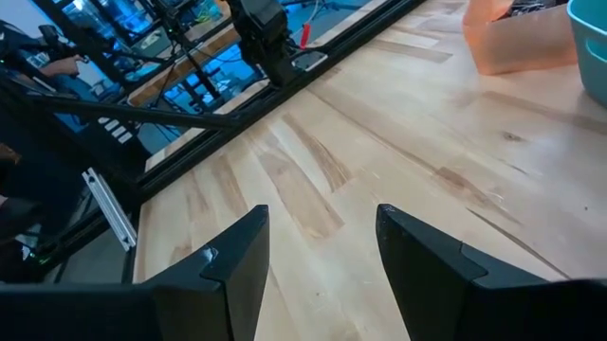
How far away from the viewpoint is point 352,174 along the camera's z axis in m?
0.352

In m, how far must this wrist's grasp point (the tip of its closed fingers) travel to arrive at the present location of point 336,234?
0.202

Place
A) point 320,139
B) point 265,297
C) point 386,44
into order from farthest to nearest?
point 386,44 → point 320,139 → point 265,297

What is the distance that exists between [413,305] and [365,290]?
18.3 cm

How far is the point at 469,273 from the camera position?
6.1 cm

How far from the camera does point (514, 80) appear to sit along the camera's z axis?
1.088ft

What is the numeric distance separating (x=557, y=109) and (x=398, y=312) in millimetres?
235

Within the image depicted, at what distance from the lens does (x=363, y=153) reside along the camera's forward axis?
14.48 inches

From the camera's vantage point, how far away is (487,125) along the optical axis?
1.007 feet

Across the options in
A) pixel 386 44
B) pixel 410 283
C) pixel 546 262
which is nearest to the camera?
pixel 410 283

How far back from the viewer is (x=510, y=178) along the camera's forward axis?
0.841 feet

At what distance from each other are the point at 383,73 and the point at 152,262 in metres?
0.435

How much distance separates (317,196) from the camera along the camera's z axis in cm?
35.6

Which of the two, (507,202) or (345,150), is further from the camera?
(345,150)

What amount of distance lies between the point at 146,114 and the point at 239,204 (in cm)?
23.2

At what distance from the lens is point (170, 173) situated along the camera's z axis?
565 mm

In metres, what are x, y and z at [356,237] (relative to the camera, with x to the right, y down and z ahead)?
(0.052, 0.065, 0.290)

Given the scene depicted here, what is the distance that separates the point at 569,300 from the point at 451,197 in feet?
0.823

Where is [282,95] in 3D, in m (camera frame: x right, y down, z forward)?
(-0.035, -0.135, 0.573)

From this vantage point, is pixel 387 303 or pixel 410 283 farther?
pixel 387 303

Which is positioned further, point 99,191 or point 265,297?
point 99,191

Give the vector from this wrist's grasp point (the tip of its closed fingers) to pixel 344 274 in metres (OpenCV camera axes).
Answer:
(0.027, 0.074, 0.160)

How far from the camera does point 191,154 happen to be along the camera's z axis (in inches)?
22.40

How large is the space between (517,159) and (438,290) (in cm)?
25.3

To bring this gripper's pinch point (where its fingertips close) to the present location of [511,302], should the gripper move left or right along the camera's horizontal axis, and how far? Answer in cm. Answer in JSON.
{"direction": "right", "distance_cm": 2.3}

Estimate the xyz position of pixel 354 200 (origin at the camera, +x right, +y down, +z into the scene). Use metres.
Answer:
(0.055, 0.034, 0.324)

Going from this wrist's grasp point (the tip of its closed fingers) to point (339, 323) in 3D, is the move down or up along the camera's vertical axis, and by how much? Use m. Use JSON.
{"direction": "down", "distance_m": 0.104}
